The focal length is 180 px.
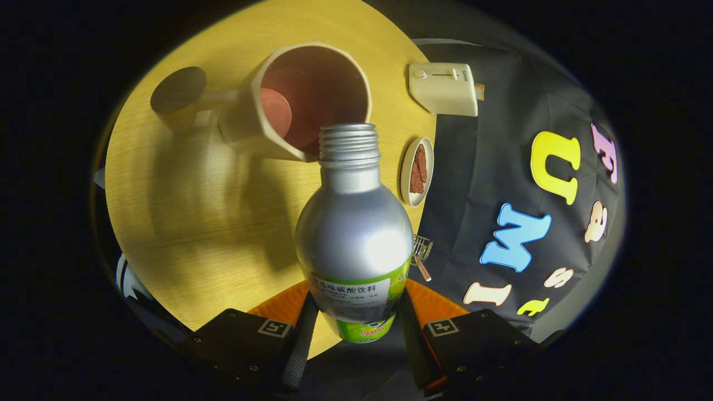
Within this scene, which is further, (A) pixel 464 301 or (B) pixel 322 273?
(A) pixel 464 301

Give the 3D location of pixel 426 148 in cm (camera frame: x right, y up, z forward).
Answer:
(18.8, 19.6, 47.5)

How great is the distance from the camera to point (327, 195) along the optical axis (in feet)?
0.26

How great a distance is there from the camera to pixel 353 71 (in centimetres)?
9.3

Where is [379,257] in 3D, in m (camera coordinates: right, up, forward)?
(0.008, -0.024, 0.075)

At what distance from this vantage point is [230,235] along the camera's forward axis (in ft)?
0.53

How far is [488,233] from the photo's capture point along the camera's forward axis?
64.2cm

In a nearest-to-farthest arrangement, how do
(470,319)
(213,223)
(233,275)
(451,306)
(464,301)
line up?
1. (470,319)
2. (451,306)
3. (213,223)
4. (233,275)
5. (464,301)

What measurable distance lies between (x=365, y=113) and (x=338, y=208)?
0.276 feet

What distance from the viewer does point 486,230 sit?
64.4cm

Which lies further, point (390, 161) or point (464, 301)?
point (464, 301)

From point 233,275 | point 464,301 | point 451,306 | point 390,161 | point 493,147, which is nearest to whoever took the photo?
point 451,306

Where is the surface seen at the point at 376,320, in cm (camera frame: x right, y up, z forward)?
(1.1, -8.8, 10.2)

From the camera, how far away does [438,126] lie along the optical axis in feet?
2.12

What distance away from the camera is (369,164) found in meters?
0.08

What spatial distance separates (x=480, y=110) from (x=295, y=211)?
0.80 meters

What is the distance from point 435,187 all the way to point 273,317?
0.77 meters

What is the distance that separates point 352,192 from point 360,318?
90mm

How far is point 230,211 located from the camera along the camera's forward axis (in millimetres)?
159

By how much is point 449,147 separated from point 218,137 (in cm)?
75.6

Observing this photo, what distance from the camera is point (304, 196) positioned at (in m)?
0.23

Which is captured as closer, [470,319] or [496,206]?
[470,319]

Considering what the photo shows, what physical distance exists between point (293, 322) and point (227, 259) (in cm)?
14.3
